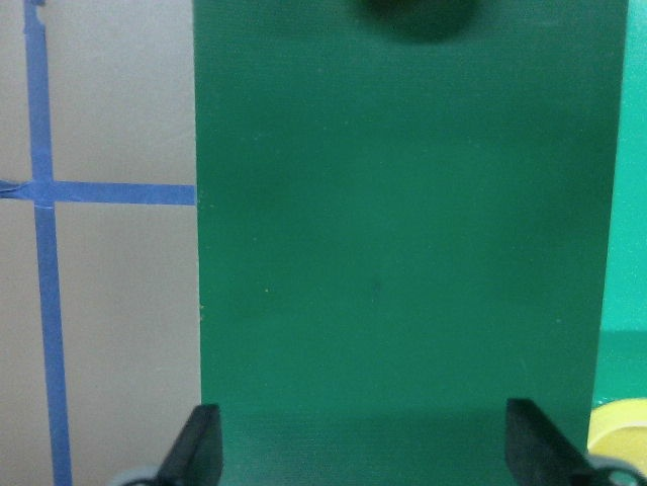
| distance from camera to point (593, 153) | 6.5 inches |
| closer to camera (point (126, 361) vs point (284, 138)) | point (284, 138) |
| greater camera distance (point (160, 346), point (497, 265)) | point (160, 346) |
